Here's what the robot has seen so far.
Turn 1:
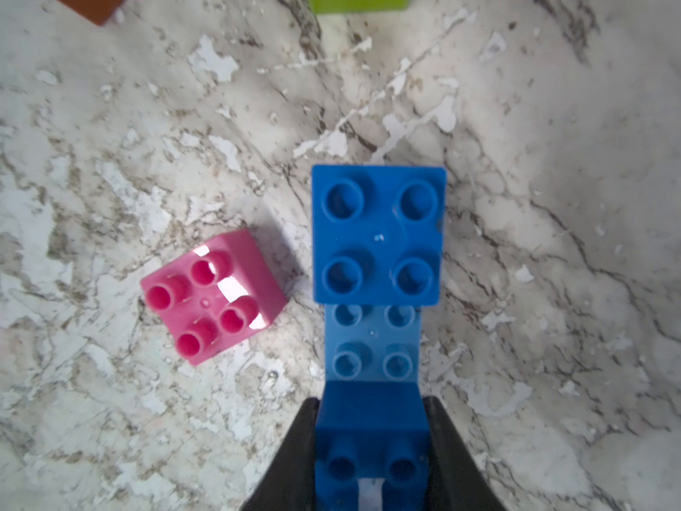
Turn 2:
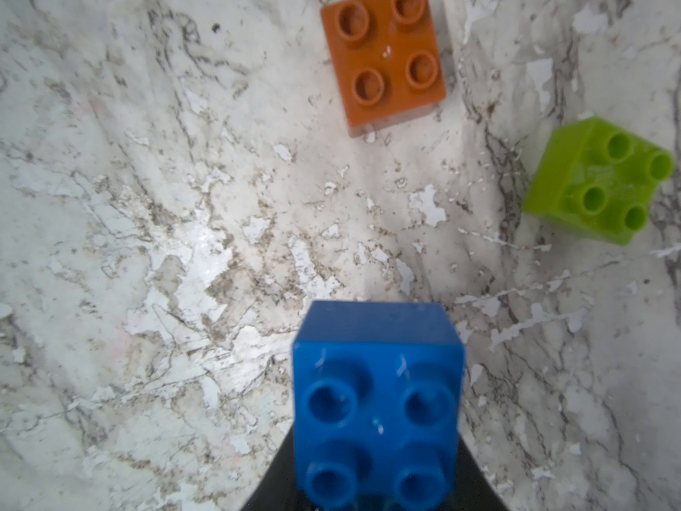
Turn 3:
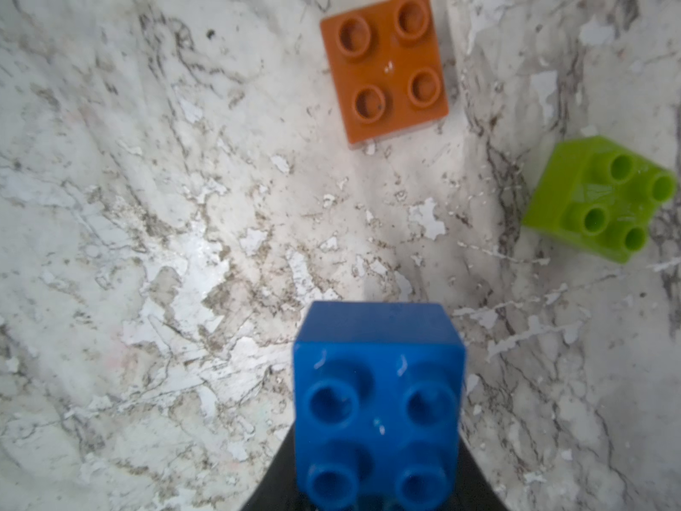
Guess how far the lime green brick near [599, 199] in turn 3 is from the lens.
8.8 centimetres
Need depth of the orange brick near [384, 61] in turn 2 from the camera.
8.4 centimetres
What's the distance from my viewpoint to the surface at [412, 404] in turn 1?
8.0 centimetres
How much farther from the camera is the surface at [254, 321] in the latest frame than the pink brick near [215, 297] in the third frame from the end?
2.5 centimetres
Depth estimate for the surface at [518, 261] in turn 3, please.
11.3 centimetres
